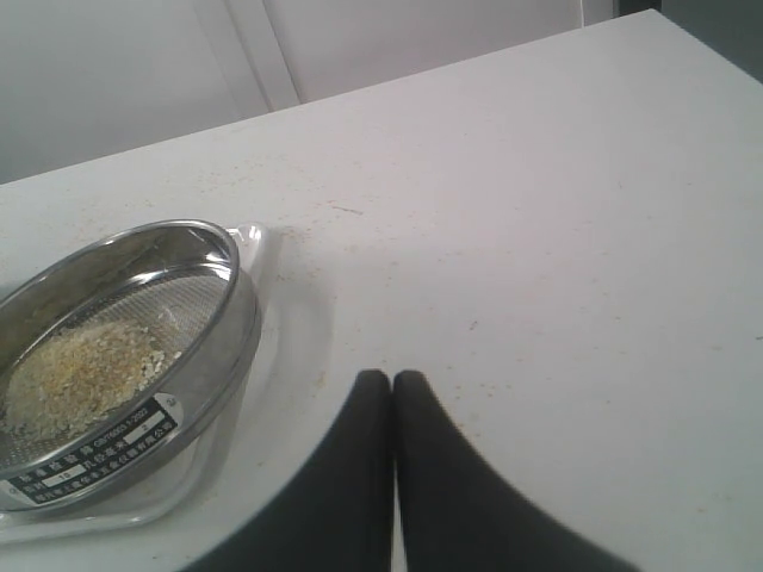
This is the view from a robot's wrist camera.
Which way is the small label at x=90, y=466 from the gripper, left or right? Left.
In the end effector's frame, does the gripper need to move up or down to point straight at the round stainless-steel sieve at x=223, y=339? Down.
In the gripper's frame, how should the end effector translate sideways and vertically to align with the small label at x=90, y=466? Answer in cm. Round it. 13 centimetres left, 11 centimetres down.
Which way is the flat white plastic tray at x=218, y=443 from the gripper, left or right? Left.
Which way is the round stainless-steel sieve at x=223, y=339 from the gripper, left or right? Left.
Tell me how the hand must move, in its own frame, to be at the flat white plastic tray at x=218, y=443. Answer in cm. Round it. 8 centimetres left, 13 centimetres down, 16 centimetres forward.
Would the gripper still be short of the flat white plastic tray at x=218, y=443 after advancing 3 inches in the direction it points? Yes.
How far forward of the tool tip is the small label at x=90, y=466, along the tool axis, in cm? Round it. 13 centimetres.
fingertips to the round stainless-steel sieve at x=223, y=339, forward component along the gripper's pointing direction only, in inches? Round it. 7 inches.
